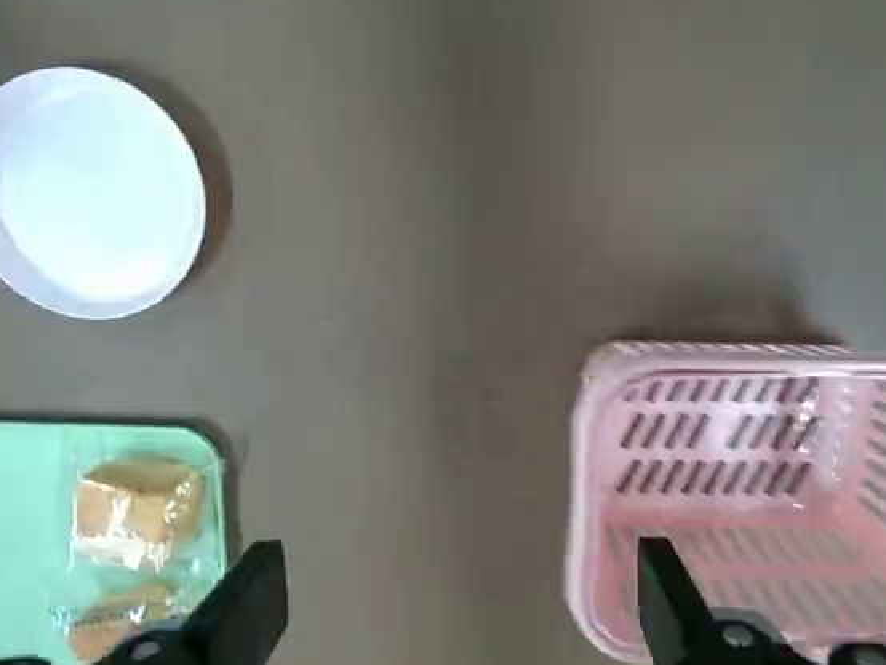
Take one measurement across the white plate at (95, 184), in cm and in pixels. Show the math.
Physical span ≈ 18.3 cm
Opposite edges: (96, 72), (96, 318)
Span in the image = 318 − 72 = 246 px
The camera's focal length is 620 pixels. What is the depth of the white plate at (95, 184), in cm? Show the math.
Depth = focal length × physical span ÷ span in the image = 620 × 18.3 ÷ 246 = 46.1 cm
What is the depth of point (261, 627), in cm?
12.3
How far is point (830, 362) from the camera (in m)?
0.349
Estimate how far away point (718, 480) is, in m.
0.517
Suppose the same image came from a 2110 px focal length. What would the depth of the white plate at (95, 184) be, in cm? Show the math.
Depth = focal length × physical span ÷ span in the image = 2110 × 18.3 ÷ 246 = 157.0 cm
